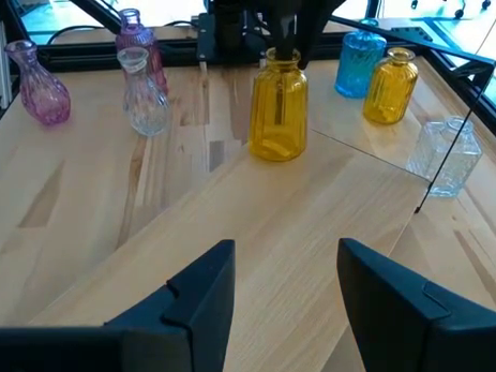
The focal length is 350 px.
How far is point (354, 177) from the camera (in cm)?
37.7
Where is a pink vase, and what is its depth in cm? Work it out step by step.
Position in the image: (46, 100)
Endpoints: (27, 41), (54, 125)
Apparent span = √((54 - 27)² + (125 - 41)²) = 88 px
Real span ≈ 11.4 cm
Distance = focal length × real span / apparent span = 350 × 11.4 / 88 = 45.3 cm
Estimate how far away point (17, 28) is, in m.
0.558
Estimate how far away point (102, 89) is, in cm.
58.3
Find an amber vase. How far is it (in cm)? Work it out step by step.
Position in the image: (395, 73)
Endpoints: (379, 122), (404, 48)
Apparent span = √((404 - 379)² + (122 - 48)²) = 78 px
Real span ≈ 10.3 cm
Distance = focal length × real span / apparent span = 350 × 10.3 / 78 = 46.2 cm
